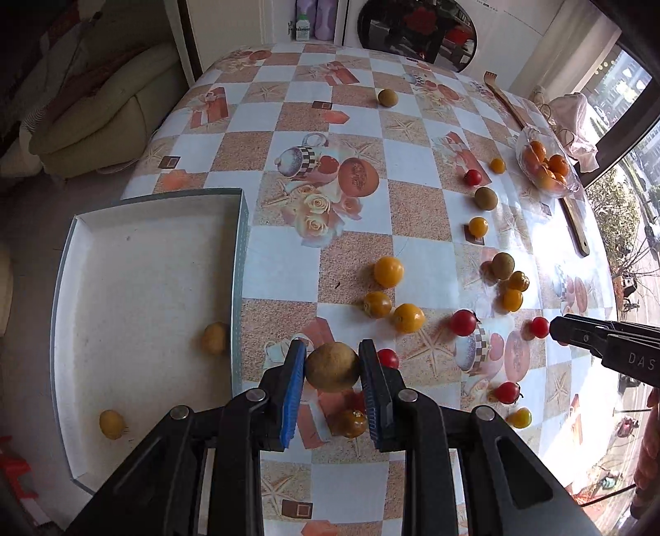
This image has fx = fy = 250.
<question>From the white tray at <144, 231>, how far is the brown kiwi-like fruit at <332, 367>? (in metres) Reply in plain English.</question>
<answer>Straight-line distance, the white tray at <144, 231> to the brown kiwi-like fruit at <332, 367>: 0.227 m.</answer>
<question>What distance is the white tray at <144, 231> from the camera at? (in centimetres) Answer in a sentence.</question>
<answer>Looking through the camera, the white tray at <144, 231> is about 20.1 cm away.</answer>
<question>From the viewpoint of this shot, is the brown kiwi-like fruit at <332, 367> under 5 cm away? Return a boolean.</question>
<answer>false</answer>
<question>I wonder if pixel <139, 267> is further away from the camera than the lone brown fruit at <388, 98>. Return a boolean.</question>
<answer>false</answer>
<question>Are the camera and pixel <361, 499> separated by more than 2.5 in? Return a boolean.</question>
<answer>true</answer>
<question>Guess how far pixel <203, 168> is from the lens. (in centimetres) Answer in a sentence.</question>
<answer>Pixel <203, 168> sits 23.5 cm from the camera.</answer>
